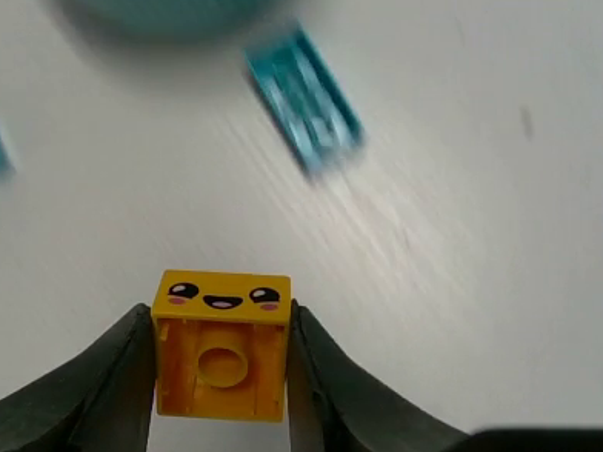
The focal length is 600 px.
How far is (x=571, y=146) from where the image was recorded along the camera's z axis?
0.304 metres

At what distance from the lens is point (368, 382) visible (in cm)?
9.8

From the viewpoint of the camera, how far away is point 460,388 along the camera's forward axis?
296 millimetres

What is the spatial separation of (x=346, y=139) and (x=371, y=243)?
0.053 m

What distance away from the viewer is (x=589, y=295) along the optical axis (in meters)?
0.298

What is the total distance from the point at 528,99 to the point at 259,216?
144mm

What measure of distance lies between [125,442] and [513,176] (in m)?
0.249

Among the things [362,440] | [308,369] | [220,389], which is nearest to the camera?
[362,440]

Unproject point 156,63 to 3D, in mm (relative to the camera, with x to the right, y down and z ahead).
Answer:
(-77, -85, 315)

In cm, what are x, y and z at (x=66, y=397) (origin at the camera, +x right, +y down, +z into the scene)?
(-3.5, 2.5, 8.5)

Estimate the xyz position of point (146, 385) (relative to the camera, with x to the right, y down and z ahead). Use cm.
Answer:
(-3.3, 3.4, 12.6)

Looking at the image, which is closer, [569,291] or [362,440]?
[362,440]

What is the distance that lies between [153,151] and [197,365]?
20.0cm

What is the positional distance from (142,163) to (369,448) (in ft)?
0.876

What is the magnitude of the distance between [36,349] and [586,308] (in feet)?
0.908

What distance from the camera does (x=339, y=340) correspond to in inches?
11.79

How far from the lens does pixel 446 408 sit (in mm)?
295

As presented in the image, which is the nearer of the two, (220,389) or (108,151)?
(220,389)

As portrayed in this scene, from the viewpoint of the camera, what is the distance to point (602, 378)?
0.294 metres

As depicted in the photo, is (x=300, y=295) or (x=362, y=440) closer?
(x=362, y=440)

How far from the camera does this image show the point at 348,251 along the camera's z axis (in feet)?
0.995

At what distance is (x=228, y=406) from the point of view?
0.136 m

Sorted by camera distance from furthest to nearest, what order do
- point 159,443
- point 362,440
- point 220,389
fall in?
1. point 159,443
2. point 220,389
3. point 362,440
